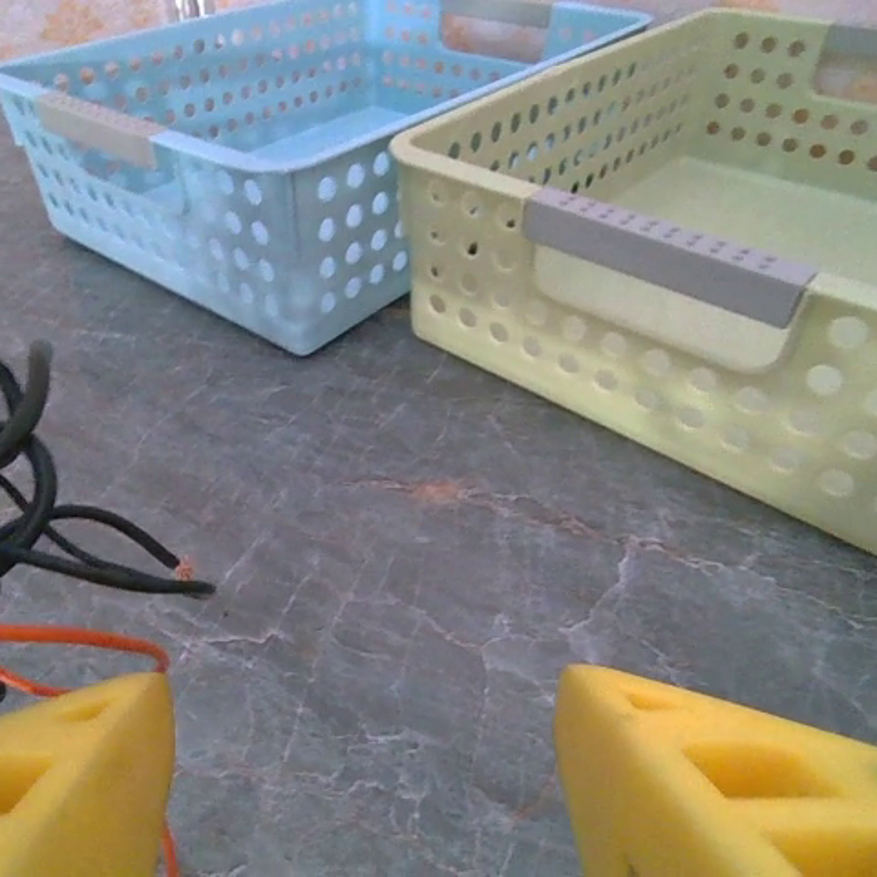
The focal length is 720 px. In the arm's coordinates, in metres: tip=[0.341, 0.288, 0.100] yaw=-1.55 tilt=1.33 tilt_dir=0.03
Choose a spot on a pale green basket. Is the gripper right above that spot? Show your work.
Pale green basket: pixel (713, 278)
Spot straight below the gripper: below the picture
Gap right in the picture: about 0.092 m
Gap up in the picture: about 0.119 m
Picture right, in the arm's axes = (cos(yaw), sin(yaw)) = (cos(-1.55), sin(-1.55)) = (0.021, -1.000)
Picture up, in the arm's axes = (-sin(yaw), cos(yaw)) = (1.000, 0.021)
Move = gap right * picture right + gap up * picture up = 0.092 * (0.021, -1.000) + 0.119 * (1.000, 0.021) = (0.121, -0.090) m
Goal = tip + move = (0.341, 0.288) + (0.121, -0.090) = (0.462, 0.198) m
Length of the move = sqrt(0.121^2 + (-0.090)^2) = 0.151 m
Lined up (within 0.02 m)? 0.151 >= 0.02, so no
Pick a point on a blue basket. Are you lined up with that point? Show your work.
Blue basket: pixel (207, 150)
Spot straight below the gripper: below the picture
Gap right in the picture: about -0.052 m
Gap up in the picture: about 0.197 m
Picture right, in the arm's axes = (cos(yaw), sin(yaw)) = (cos(-1.55), sin(-1.55)) = (0.021, -1.000)
Picture up, in the arm's axes = (-sin(yaw), cos(yaw)) = (1.000, 0.021)
Move = gap right * picture right + gap up * picture up = -0.052 * (0.021, -1.000) + 0.197 * (1.000, 0.021) = (0.196, 0.056) m
Goal = tip + move = (0.341, 0.288) + (0.196, 0.056) = (0.537, 0.344) m
Length of the move = sqrt(0.196^2 + 0.056^2) = 0.204 m
Lined up (within 0.02 m)? 0.204 >= 0.02, so no
